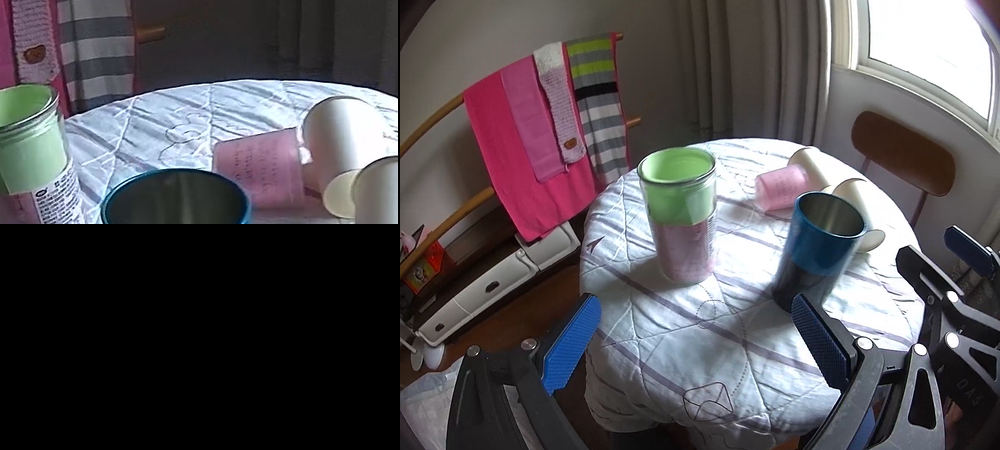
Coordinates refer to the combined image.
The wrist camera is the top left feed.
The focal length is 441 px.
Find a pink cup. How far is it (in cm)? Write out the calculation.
Position in the image: (261, 165)
Edges: (253, 135), (265, 210)
Apparent size = √((265 − 253)² + (210 − 135)²) = 76 px
Real size ≈ 5.8 cm
Depth = focal length × real size / apparent size = 441 × 5.8 / 76 = 33.7 cm
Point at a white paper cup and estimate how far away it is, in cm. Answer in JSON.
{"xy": [340, 144], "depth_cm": 33.3}
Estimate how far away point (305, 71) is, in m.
1.339
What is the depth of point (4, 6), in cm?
91.1
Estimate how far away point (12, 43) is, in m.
0.953
